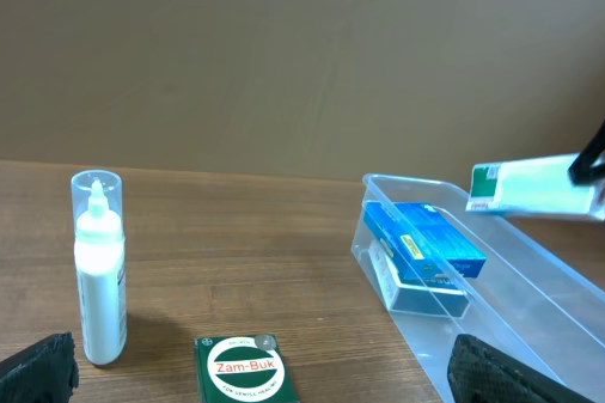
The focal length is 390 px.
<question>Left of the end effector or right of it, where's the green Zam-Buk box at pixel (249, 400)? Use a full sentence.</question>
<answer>Relative to my fingers, the green Zam-Buk box at pixel (249, 400) is on my left.</answer>
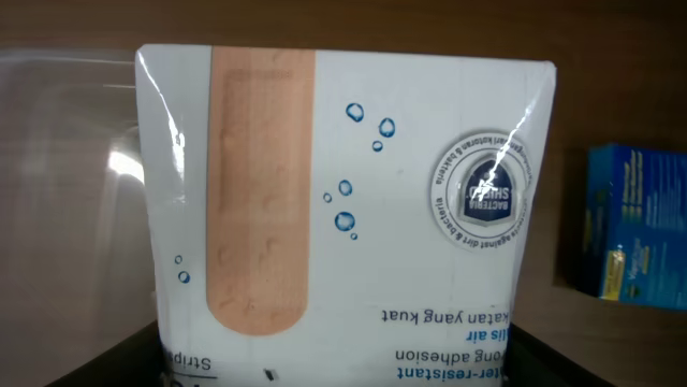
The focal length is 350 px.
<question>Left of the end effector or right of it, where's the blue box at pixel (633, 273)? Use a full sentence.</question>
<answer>Relative to my fingers, the blue box at pixel (633, 273) is on my right.</answer>
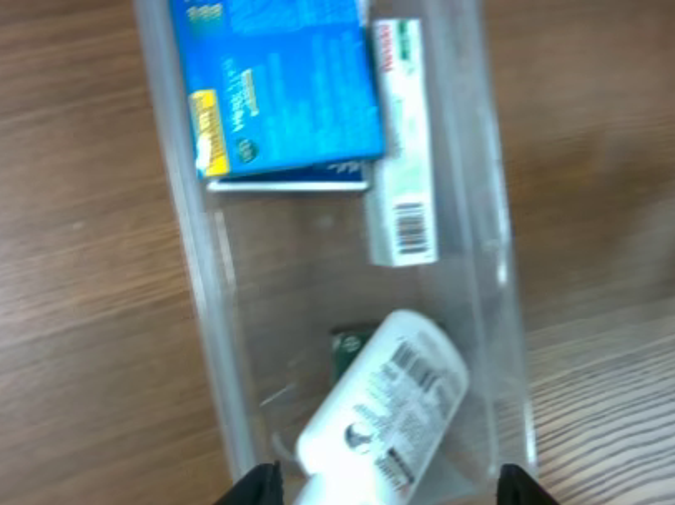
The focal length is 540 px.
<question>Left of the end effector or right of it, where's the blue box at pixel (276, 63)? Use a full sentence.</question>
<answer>Relative to my fingers, the blue box at pixel (276, 63) is on my left.</answer>
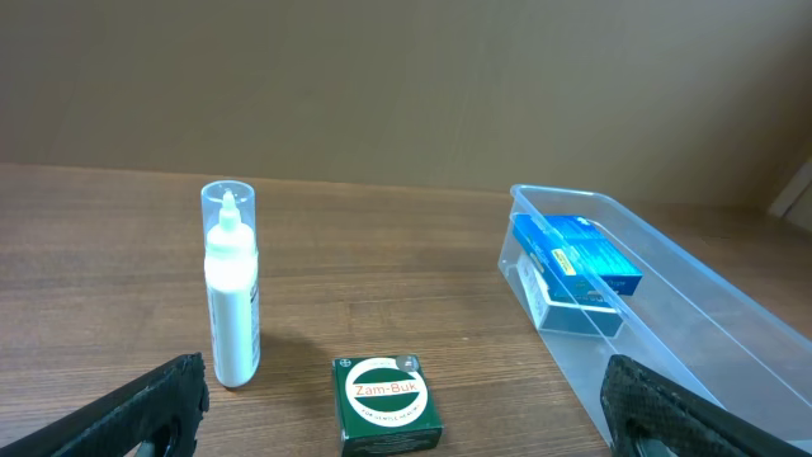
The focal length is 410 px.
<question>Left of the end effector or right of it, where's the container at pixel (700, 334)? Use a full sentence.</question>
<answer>Relative to my fingers, the container at pixel (700, 334) is on my right.</answer>
